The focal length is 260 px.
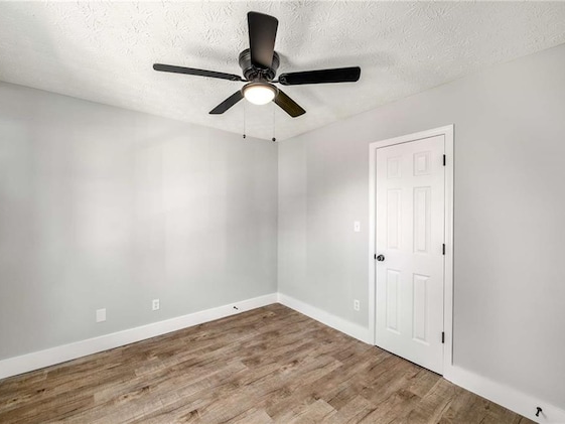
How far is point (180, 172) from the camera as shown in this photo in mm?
3083

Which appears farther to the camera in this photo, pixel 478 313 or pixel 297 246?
pixel 297 246

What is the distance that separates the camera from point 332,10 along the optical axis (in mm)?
1430

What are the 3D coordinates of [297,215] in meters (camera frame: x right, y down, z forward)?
(0.21, 0.04, 3.72)

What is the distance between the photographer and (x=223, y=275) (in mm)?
3454

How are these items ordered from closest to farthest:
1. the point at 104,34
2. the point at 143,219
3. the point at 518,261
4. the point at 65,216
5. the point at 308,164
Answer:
the point at 104,34
the point at 518,261
the point at 65,216
the point at 143,219
the point at 308,164

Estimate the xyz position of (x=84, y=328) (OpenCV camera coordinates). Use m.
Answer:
(-1.96, 1.15, 2.46)

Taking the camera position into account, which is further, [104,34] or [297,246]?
[297,246]

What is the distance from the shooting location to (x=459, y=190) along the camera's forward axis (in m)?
2.18

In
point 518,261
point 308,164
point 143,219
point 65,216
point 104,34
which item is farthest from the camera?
point 308,164

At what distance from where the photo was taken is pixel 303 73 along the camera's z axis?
153 centimetres

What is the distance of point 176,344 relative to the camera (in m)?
2.71

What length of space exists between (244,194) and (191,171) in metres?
0.81

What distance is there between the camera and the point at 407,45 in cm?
175

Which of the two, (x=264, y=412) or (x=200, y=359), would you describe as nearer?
(x=264, y=412)

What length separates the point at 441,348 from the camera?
227 centimetres

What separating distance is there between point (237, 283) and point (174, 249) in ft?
3.36

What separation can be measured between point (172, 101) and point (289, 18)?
1556 millimetres

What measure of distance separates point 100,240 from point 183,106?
64.0 inches

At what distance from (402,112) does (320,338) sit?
2.54 m

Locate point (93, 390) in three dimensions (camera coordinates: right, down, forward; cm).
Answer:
(-152, 143, 201)

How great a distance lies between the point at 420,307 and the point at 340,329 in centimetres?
102

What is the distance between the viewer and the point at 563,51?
1.73m
